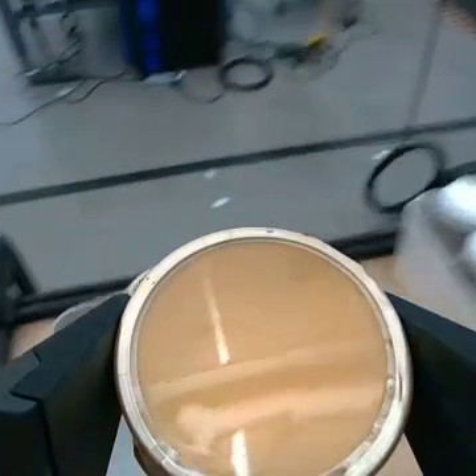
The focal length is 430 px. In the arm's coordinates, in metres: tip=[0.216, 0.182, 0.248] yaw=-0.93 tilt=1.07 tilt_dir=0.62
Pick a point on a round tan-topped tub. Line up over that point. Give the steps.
Round tan-topped tub: at (262, 349)
Where the gripper would land: (245, 316)
Gap right in the picture: about 0.001 m
Gap up in the picture: about -0.017 m
Picture right, in the arm's axes = (cos(yaw), sin(yaw)) = (cos(-0.93), sin(-0.93)) = (0.598, -0.802)
Picture up, in the arm's axes = (-sin(yaw), cos(yaw)) = (0.802, 0.598)
Move = gap right * picture right + gap up * picture up = 0.001 * (0.598, -0.802) + (-0.017) * (0.802, 0.598) = (-0.013, -0.011) m
Target = tip + move = (0.216, 0.182) + (-0.013, -0.011) = (0.203, 0.171) m
Distance to move = sqrt((-0.013)^2 + (-0.011)^2) = 0.017 m
Lined up before the move (within 0.02 m)? 0.017 < 0.02, so yes
